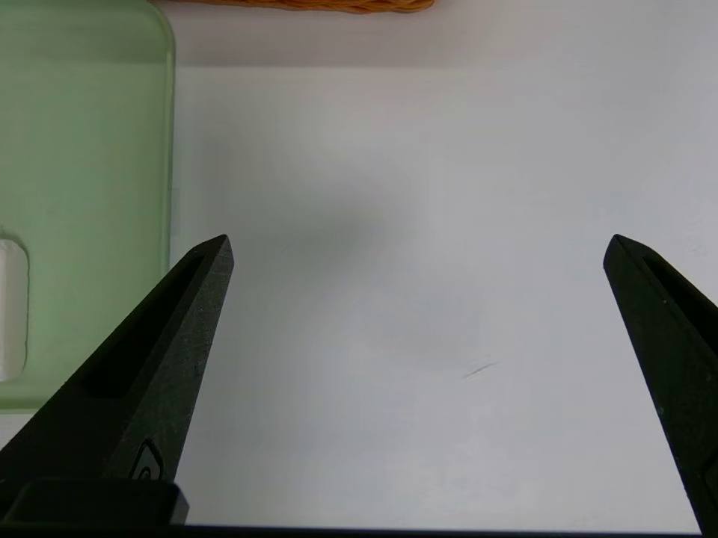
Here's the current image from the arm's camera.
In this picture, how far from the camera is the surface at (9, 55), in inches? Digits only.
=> 12.9
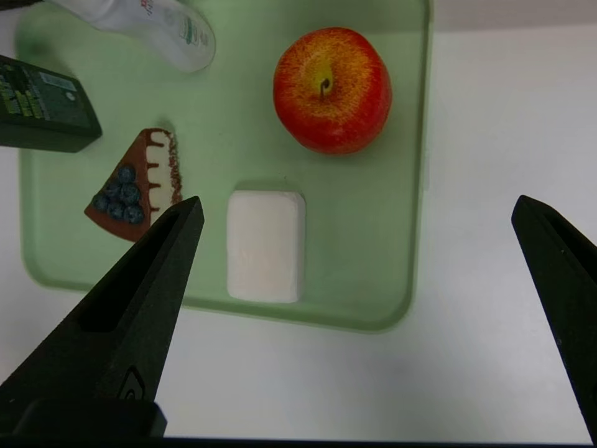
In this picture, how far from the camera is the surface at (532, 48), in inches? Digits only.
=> 10.6
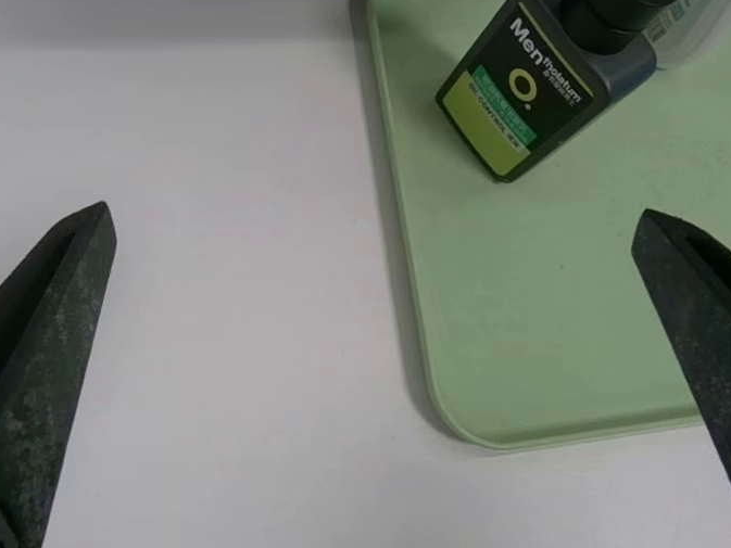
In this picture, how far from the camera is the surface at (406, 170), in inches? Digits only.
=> 14.3
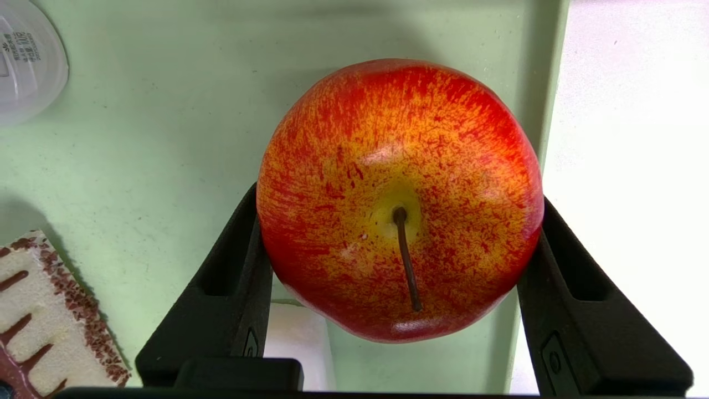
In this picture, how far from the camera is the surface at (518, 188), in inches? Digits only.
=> 3.1
